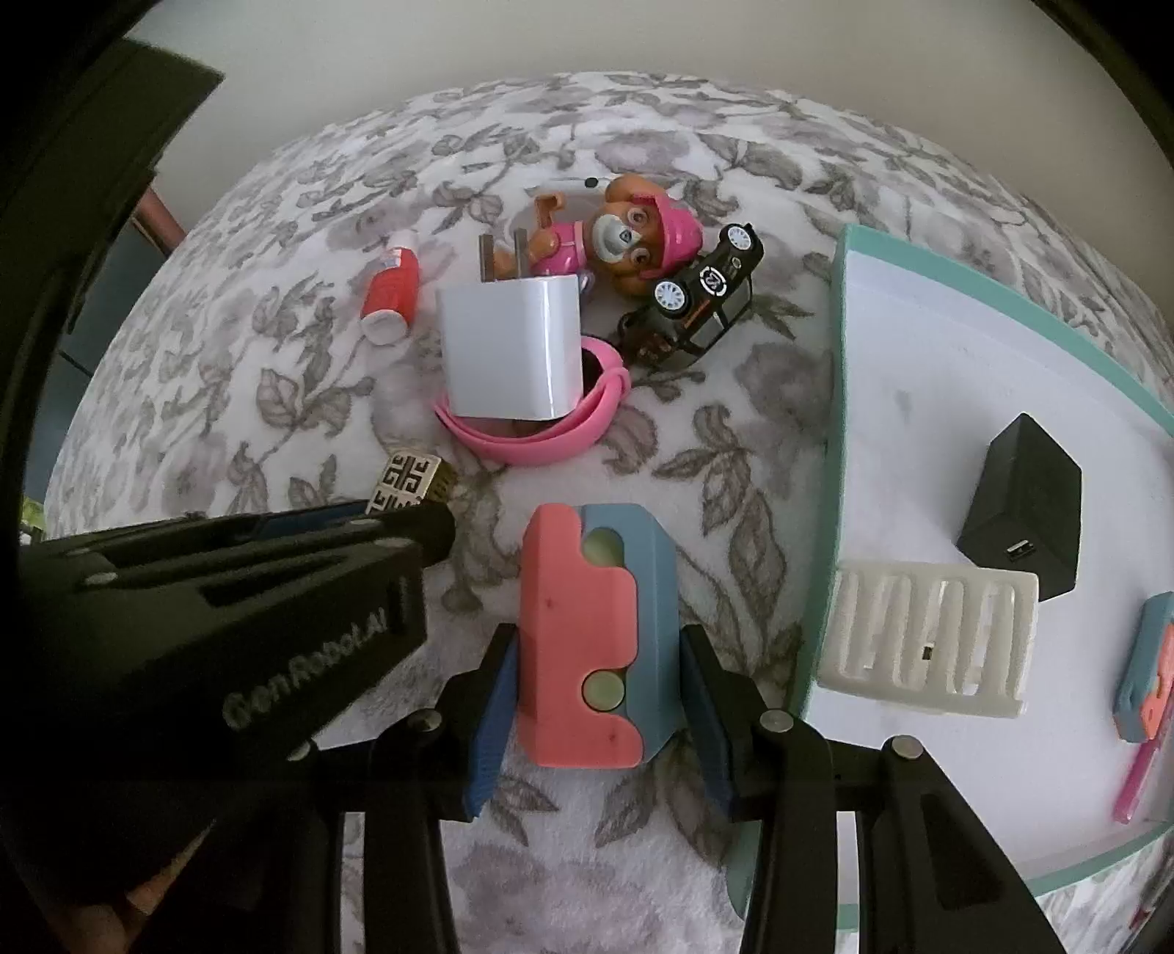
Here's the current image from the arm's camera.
**Question:** Suppose the left side of the image were blacked out. Would the part of the teal tray at column 843, row 351 be hidden?
**Answer:** No.

**Question:** If you stood opposite the camera facing the lens, which side is the teal tray at column 843, row 351 on, left or right?
**Answer:** Left.

